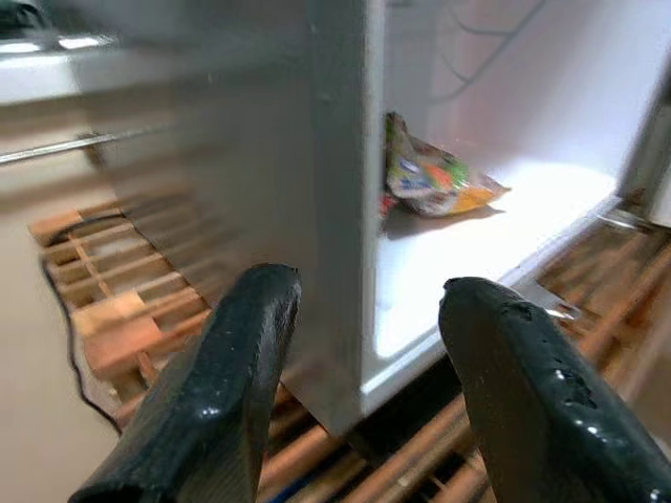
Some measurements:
Question: Depth-wise, how much farther is the spot at pixel (308,438) than the spot at pixel (240,376)? Use inches.
Answer: Around 8.3 inches deeper.

Question: The spot at pixel (491,254) and the spot at pixel (549,190): which of them is farther from the lens?
Answer: The farther one is the spot at pixel (549,190).

Question: How far off is the spot at pixel (424,189) from whoever took this picture? Use inches.
Answer: Looks like 14.0 inches.

Question: I wonder if the spot at pixel (446,128) is further away from the camera than the spot at pixel (396,158). Write 1 for yes and 0 for no.
Answer: 1

Question: how far between the spot at pixel (396,158) and the spot at pixel (549,190)
Use inches.
Answer: My estimate is 6.5 inches.

